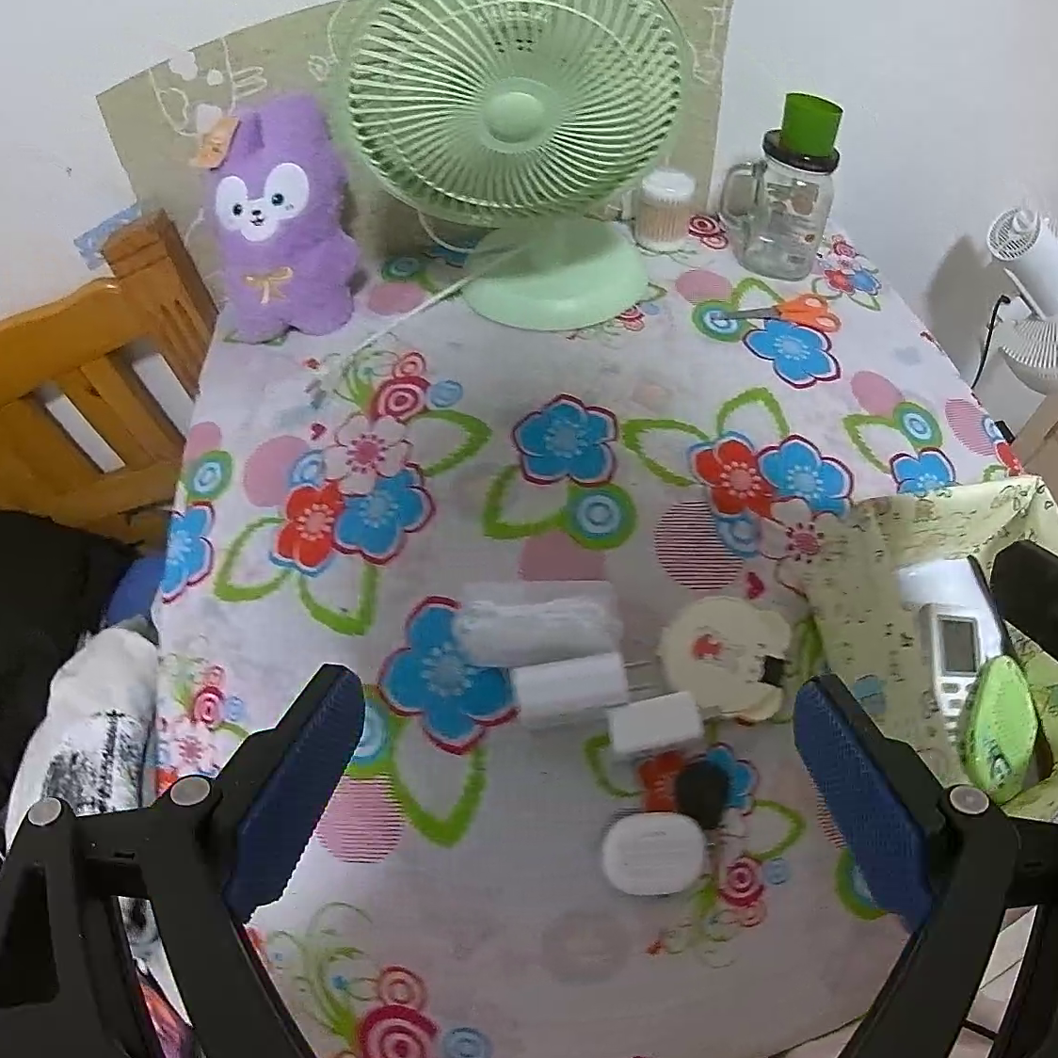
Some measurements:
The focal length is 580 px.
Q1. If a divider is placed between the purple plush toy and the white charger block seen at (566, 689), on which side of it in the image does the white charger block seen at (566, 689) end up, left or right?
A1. right

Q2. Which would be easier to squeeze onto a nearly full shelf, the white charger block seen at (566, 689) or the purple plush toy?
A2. the white charger block

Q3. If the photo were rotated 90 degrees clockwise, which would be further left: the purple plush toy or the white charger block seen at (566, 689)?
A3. the white charger block

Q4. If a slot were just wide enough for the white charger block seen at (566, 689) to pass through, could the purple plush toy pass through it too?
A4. no

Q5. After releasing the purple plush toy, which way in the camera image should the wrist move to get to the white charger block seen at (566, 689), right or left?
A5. right

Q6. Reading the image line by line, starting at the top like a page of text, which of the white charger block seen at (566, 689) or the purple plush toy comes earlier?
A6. the purple plush toy

